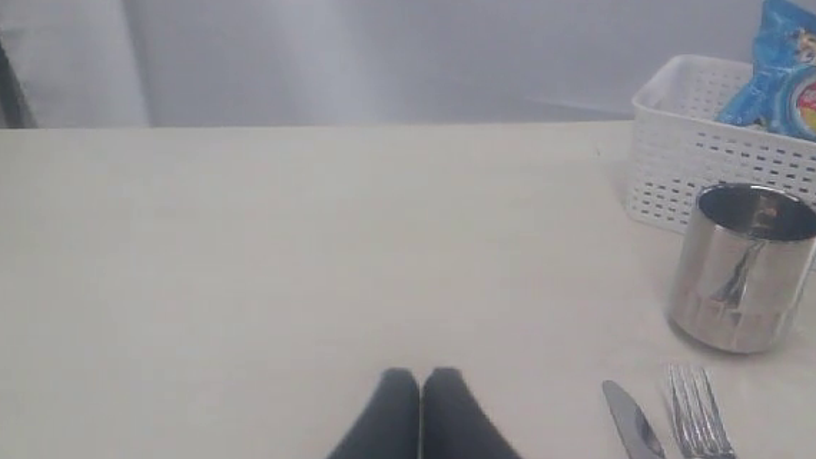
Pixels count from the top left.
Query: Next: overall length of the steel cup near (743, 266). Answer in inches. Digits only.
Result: 3.9
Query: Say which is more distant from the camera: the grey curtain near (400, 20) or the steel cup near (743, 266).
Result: grey curtain
